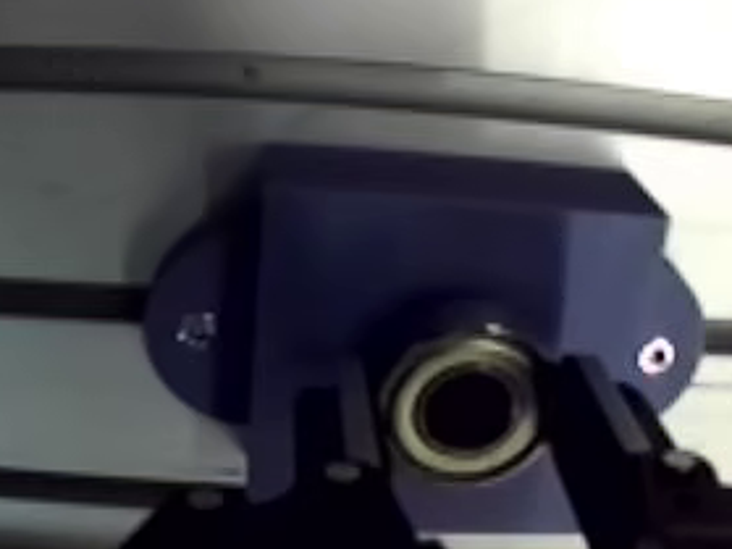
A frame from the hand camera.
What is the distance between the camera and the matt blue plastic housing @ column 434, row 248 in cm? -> 18.0 centimetres.
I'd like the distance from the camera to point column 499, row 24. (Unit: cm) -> 18.8 centimetres.
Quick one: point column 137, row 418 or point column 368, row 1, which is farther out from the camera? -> Point column 137, row 418.
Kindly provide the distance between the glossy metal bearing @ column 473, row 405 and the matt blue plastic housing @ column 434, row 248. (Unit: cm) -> 3.0 centimetres.
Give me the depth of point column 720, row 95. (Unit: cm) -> 19.7 centimetres.
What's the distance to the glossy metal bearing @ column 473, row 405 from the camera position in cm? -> 18.3 centimetres.
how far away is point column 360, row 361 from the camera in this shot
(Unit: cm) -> 18.5 centimetres.
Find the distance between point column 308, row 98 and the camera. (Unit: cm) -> 19.5 centimetres.
